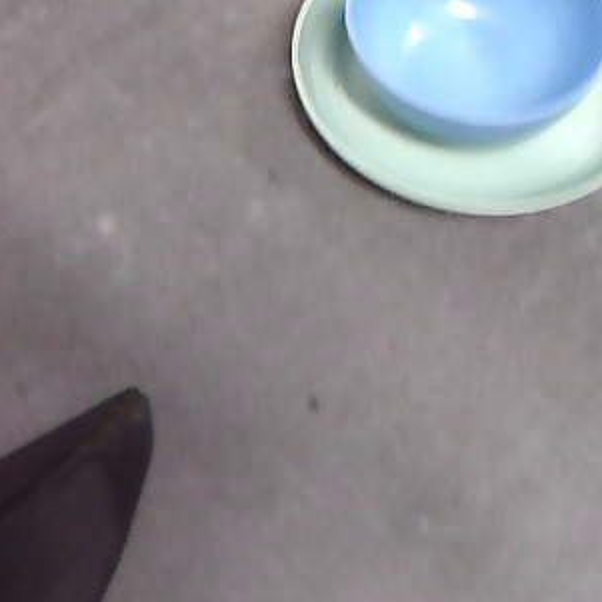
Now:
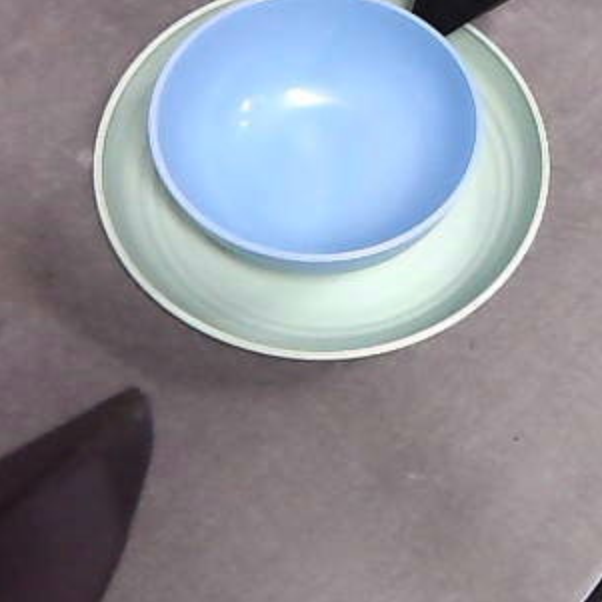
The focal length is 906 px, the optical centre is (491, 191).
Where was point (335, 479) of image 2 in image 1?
[352, 531]
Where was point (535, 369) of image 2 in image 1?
[543, 418]
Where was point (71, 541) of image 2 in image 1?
on the gripper
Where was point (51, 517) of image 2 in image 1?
on the gripper
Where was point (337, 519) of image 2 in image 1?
[354, 571]
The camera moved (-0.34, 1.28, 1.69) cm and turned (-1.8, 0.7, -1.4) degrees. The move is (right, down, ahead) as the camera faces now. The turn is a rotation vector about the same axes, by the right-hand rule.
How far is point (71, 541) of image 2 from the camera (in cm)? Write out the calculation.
In image 1: it moves with the camera, so can't triangulate
Estimated depth ≈ 10.2 cm
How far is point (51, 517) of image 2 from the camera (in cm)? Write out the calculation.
In image 1: it moves with the camera, so can't triangulate
Estimated depth ≈ 9.8 cm
